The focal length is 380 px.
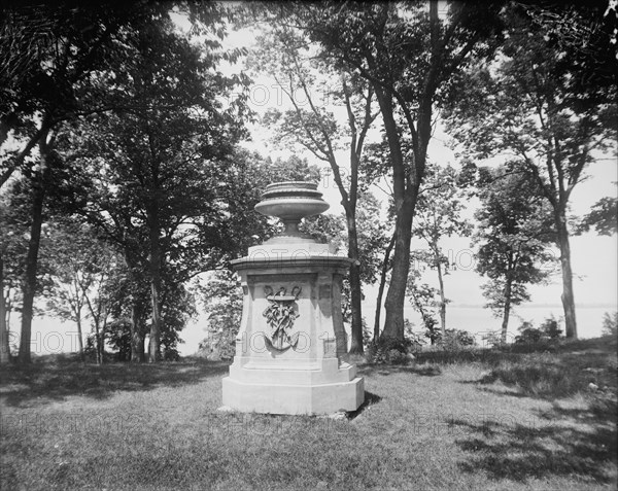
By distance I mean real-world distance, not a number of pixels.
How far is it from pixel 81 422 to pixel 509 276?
75.4ft

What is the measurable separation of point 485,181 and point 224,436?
675 inches

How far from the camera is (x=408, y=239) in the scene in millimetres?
11453

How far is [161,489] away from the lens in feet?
11.5

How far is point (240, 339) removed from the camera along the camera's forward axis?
6.14 metres

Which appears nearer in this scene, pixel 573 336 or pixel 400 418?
pixel 400 418

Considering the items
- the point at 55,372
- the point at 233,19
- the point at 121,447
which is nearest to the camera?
the point at 121,447

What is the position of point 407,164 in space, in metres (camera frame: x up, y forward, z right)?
(3.39, 15.75, 4.10)

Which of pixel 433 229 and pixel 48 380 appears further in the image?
pixel 433 229

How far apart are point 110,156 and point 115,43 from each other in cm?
896

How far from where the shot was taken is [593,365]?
7531 millimetres

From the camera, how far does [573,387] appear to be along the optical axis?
20.8ft

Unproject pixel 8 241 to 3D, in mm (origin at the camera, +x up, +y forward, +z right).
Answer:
(181, 16656, -13219)

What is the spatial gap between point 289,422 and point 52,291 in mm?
24776

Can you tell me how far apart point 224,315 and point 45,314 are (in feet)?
43.0

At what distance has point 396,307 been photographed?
1095 centimetres

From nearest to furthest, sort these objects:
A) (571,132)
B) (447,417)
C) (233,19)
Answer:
(447,417)
(233,19)
(571,132)

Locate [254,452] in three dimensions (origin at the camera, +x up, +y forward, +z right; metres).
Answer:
(-2.32, 4.24, -0.61)

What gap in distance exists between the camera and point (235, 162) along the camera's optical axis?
17328 mm

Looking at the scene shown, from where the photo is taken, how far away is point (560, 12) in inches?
154

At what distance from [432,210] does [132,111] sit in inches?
721

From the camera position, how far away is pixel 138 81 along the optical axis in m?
9.74

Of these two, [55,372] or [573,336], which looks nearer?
[55,372]
